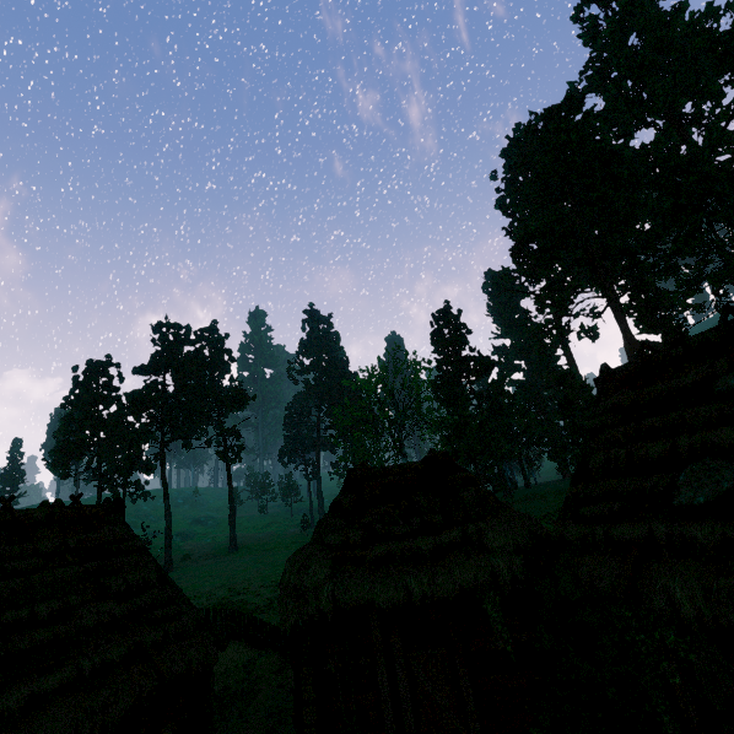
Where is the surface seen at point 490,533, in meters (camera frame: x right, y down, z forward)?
(2.95, 3.94, 9.35)

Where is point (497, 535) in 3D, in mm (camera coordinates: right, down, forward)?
(3081, 3948, 9229)

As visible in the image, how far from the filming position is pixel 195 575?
44293mm

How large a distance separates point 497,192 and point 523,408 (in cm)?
3623

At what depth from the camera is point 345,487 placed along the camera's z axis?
38.9 feet

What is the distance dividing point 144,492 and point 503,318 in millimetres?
70189

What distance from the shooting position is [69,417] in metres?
53.2

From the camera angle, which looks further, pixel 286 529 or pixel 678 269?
pixel 286 529

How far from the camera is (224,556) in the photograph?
187 feet

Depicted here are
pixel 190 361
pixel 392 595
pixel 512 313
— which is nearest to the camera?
pixel 392 595

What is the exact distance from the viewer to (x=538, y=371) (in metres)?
68.3

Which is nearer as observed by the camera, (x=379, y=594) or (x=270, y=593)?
(x=379, y=594)

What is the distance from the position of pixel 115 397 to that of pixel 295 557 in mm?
58240

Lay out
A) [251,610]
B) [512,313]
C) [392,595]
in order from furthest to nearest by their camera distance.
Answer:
[512,313] → [251,610] → [392,595]

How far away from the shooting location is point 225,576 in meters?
40.3

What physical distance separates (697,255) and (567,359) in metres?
28.6

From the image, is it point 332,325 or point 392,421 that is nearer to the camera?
point 392,421

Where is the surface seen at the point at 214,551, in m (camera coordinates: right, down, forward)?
(-23.21, 28.15, 60.94)

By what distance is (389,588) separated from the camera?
908 centimetres

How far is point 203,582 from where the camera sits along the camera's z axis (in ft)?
127

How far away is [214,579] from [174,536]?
42538 mm

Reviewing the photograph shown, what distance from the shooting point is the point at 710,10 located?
4099cm

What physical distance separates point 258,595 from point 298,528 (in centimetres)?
4458
